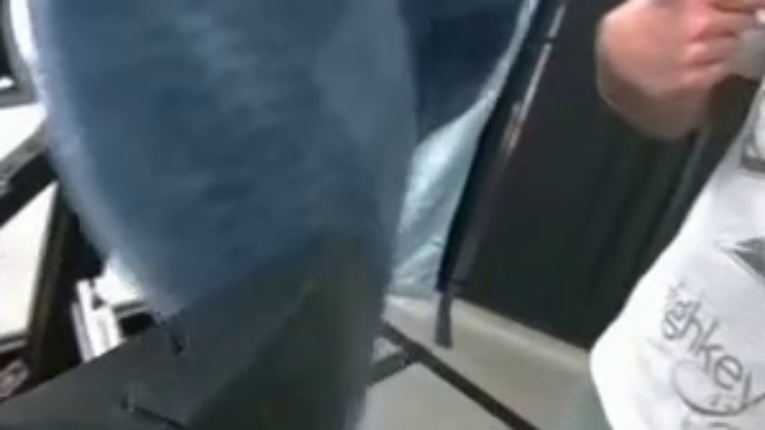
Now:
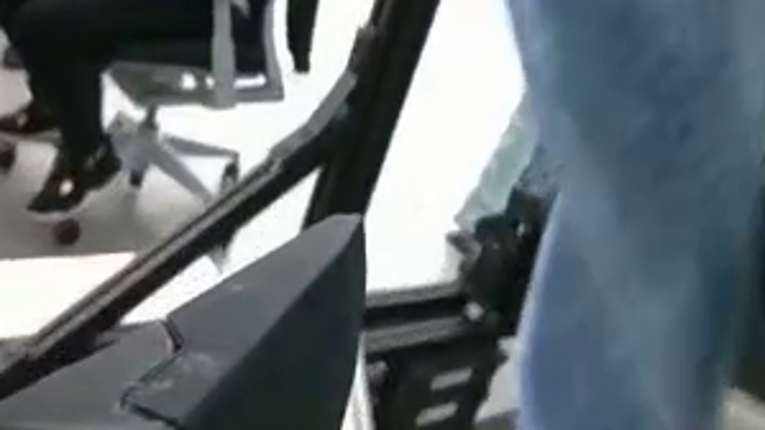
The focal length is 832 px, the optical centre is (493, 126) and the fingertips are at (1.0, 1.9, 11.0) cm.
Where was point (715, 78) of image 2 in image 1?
[286, 126]
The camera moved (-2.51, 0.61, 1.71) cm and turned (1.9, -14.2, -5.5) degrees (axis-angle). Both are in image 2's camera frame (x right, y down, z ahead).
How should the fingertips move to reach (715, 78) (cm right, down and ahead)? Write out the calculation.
Match in image 1: (286, 126)
Lens distortion: small
Corrected for the turn = (286, 126) rotated by (-1.9, 14.2, 5.5) degrees = (496, 144)
Disparity in x = 496 - 715 = -219 px
Pixels from centre = 496 - 493 = 3 px
Depth = (focal length × move right - pixels from centre × move ahead) / disparity = (832 × (-2.51) - 3 × 1.71) / (-219) = (-2088.32 - 5.13) / (-219) = -2093.45 / (-219) = 9.6 cm
Right of the camera = (x - centre x) × depth / focal length = (715 - 493) × 9.6 / 832 = 2.6 cm
Down from the camera = (y - centre y) × depth / focal length = (78 - 126) × 9.6 / 832 = -0.6 cm
Offset = (right, down, depth) - fingertips = (2.6, -0.6, 9.6) - (1.0, 1.9, 11.0) = (1.6, -2.5, -1.4) cm
Between the fingers? no
